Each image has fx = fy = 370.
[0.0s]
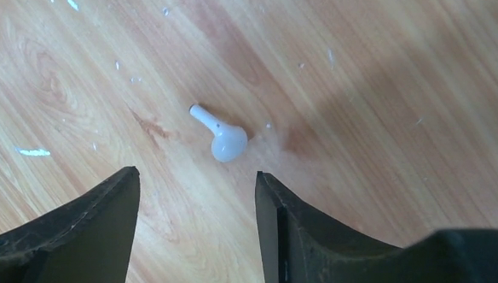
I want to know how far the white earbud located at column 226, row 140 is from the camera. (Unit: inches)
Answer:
6.8
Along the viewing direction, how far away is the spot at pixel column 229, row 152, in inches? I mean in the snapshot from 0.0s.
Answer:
6.9
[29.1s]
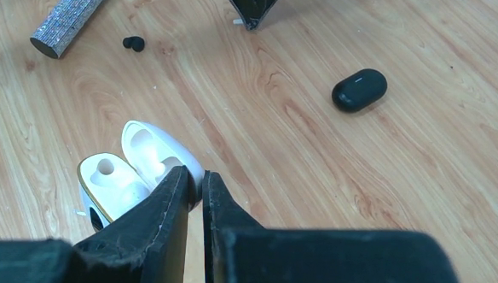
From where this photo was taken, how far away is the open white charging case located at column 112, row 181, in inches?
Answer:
5.8
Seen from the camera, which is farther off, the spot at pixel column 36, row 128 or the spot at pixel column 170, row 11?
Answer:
spot at pixel column 170, row 11
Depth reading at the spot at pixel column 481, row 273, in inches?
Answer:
14.6
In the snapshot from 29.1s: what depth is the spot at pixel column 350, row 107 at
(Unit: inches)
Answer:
16.4
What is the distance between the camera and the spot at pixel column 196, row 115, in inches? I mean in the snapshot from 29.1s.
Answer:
16.4
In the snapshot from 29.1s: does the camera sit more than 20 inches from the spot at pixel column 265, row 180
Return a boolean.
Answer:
False
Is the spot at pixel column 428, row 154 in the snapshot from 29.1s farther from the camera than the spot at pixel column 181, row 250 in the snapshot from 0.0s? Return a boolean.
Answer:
True
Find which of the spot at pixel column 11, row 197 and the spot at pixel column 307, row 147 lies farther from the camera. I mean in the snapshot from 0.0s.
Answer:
spot at pixel column 11, row 197
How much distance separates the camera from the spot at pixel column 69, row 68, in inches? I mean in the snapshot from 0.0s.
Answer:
7.5
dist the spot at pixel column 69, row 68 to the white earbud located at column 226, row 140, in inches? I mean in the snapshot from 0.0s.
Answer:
3.8
